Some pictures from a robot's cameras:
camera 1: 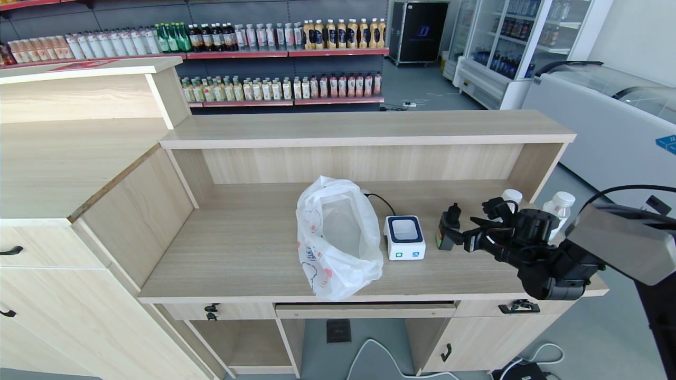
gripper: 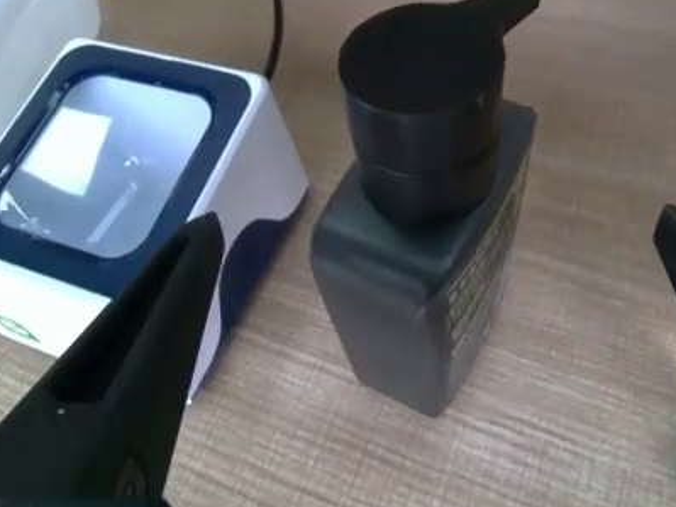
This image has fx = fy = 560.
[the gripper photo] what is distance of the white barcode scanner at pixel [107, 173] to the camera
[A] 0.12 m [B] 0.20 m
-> B
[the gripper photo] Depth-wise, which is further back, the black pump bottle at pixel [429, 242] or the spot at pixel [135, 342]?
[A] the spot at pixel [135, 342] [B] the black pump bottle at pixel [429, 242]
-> B
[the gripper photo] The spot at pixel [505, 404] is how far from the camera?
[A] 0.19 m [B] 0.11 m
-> A
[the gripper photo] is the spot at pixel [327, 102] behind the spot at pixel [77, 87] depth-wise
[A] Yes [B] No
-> A
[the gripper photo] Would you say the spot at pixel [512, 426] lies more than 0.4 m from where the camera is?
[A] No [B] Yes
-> A
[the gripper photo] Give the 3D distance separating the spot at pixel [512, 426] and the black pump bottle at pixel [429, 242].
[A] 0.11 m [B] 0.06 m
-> A
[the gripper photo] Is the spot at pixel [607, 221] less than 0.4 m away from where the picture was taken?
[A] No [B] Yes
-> B
